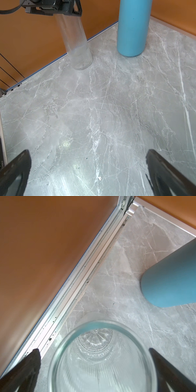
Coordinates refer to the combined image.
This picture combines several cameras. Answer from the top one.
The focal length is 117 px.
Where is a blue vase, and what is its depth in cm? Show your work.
Position in the image: (133, 24)
Opposite edges: (118, 19), (148, 23)
Size in the image = sqrt((148 - 118)^2 + (23 - 19)^2) = 30 px
True size: about 8.6 cm
Distance = focal length * true size / size in the image = 117 * 8.6 / 30 = 33.5 cm
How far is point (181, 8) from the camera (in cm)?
43.6
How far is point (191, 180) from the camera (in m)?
0.24
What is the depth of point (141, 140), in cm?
28.8
